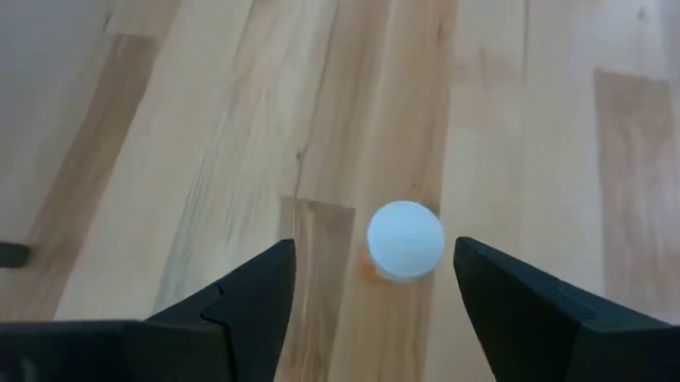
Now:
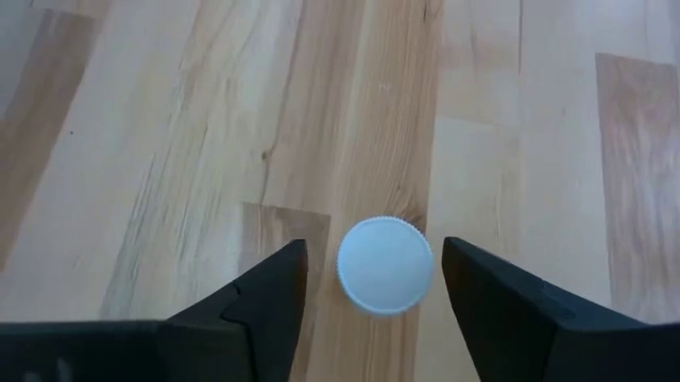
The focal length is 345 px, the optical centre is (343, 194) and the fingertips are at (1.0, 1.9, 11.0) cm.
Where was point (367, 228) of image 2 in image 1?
[391, 210]
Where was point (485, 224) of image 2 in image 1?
[492, 222]
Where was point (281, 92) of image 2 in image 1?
[313, 101]
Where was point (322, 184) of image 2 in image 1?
[348, 180]
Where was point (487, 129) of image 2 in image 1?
[493, 136]
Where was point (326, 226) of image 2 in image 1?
[351, 216]
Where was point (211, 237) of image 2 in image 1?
[253, 225]
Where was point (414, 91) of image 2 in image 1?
[430, 100]
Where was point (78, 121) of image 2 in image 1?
[140, 129]
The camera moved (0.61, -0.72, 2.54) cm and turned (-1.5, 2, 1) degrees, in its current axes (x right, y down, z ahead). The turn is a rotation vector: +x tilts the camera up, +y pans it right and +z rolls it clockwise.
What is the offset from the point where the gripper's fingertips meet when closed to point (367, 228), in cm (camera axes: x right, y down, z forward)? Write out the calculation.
Same point in image 1: (391, 210)
Lens distortion: small
Corrected for the turn = (391, 210) rotated by (1.5, -2, -1) degrees = (379, 200)
Parallax in y = 200 - 228 = -28 px
Pixels from centre = 200 - 194 = 6 px
Depth = (focal length · move down - pixels from centre · move ahead) / parallax = (345 · (-0.72) - 6 · 2.54) / (-28) = (-248.4 - 15.24) / (-28) = -263.64 / (-28) = 9.4 cm
Right of the camera = (x - centre x) · depth / focal length = (367 - 343) · 9.4 / 345 = 0.7 cm
Down from the camera = (y - centre y) · depth / focal length = (228 - 194) · 9.4 / 345 = 0.9 cm
From the fingertips = (right, down, depth) - fingertips = (0.7, 0.9, 9.4) - (1.0, 1.9, 11.0) = (-0.3, -1.0, -1.6) cm
Between the fingers? maybe
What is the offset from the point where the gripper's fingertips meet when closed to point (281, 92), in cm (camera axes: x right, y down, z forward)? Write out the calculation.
Same point in image 1: (313, 101)
Lens distortion: small
Corrected for the turn = (313, 101) rotated by (1.5, -2, -1) degrees = (299, 92)
Parallax in x = 299 - 281 = 18 px
Pixels from centre = 299 - 343 = -44 px
Depth = (focal length · move right - pixels from centre · move ahead) / parallax = (345 · 0.61 - (-44) · 2.54) / 18 = (210.45 - (-111.76)) / 18 = 322.21 / 18 = 17.9 cm
Right of the camera = (x - centre x) · depth / focal length = (281 - 343) · 17.9 / 345 = -3.2 cm
Down from the camera = (y - centre y) · depth / focal length = (92 - 194) · 17.9 / 345 = -5.3 cm
From the fingertips = (right, down, depth) - fingertips = (-3.2, -5.3, 17.9) - (1.0, 1.9, 11.0) = (-4.2, -7.2, 6.9) cm
Between the fingers? no
